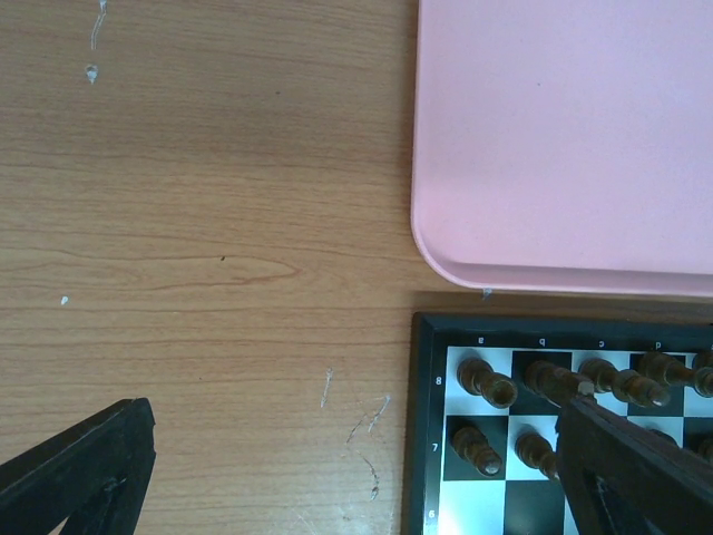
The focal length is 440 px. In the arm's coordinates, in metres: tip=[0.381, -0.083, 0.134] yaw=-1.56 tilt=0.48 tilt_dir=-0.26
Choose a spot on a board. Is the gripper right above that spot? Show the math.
Board: pixel (453, 501)
Spot straight below the gripper: (322, 347)
Gap right in the picture ≈ 0.061 m
Gap up in the picture ≈ -0.073 m
Picture right, in the arm's axes = (cos(yaw), sin(yaw)) = (cos(-1.56), sin(-1.56)) = (0.011, -1.000)
Picture up, in the arm's axes = (-sin(yaw), cos(yaw)) = (1.000, 0.011)
Move = gap right × picture right + gap up × picture up = 0.061 × (0.011, -1.000) + (-0.073) × (1.000, 0.011) = (-0.072, -0.062) m
New position = tip + move = (0.381, -0.083) + (-0.072, -0.062) = (0.309, -0.145) m
Length of the move = √((-0.072)² + (-0.062)²) = 0.095 m
Lined up (within 0.02 m)? 0.095 ≥ 0.02, so no
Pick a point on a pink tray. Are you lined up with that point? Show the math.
Pink tray: pixel (563, 153)
Spot straight below the gripper: (322, 347)
Gap right in the picture ≈ 0.127 m
Gap up in the picture ≈ 0.100 m
Picture right, in the arm's axes = (cos(yaw), sin(yaw)) = (cos(-1.56), sin(-1.56)) = (0.011, -1.000)
Picture up, in the arm's axes = (-sin(yaw), cos(yaw)) = (1.000, 0.011)
Move = gap right × picture right + gap up × picture up = 0.127 × (0.011, -1.000) + 0.100 × (1.000, 0.011) = (0.101, -0.126) m
New position = tip + move = (0.381, -0.083) + (0.101, -0.126) = (0.482, -0.209) m
Length of the move = √(0.101² + (-0.126)²) = 0.161 m
Lined up (within 0.02 m)? 0.161 ≥ 0.02, so no
